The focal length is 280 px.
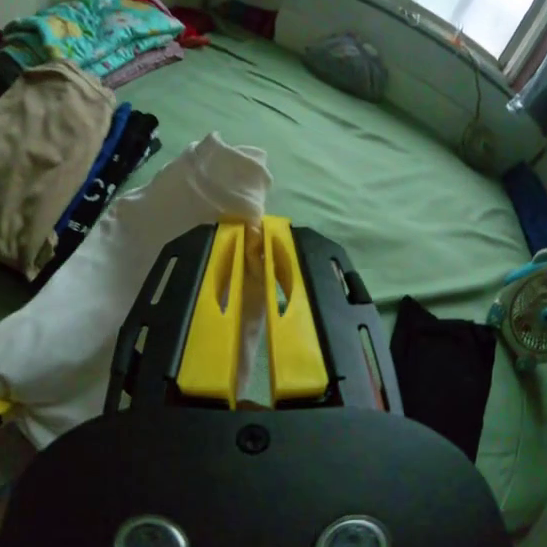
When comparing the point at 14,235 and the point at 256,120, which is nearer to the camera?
the point at 14,235

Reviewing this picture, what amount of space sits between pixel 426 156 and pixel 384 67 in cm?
57.7

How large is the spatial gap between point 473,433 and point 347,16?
1.828 meters

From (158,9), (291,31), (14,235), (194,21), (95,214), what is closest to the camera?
(14,235)

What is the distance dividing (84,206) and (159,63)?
78.1cm

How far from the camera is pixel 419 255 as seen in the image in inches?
28.62

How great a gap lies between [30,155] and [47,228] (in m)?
0.128

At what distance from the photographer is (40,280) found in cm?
36.4

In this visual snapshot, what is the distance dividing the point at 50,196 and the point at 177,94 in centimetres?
62.6

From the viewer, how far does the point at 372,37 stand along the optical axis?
111.0 centimetres

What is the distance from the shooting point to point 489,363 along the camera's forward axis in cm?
57.7

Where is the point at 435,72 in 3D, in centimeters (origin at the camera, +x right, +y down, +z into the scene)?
(91.7, -106.2, 113.1)

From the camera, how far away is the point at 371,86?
119.5 centimetres

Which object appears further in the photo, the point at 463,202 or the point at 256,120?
the point at 463,202

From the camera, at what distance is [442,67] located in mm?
1095

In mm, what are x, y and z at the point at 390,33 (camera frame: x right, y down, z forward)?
(650, -1244, 1060)

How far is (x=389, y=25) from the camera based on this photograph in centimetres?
103.0

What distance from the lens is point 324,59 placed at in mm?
1146

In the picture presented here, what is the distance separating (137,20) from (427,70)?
145.1 cm

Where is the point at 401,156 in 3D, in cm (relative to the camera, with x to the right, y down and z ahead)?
(54.2, -47.2, 103.2)

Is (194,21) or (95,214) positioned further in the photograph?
(194,21)

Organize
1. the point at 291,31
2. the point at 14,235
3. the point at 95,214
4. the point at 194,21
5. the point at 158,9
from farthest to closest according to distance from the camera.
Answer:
the point at 291,31 > the point at 194,21 > the point at 158,9 > the point at 95,214 > the point at 14,235

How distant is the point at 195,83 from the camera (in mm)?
826
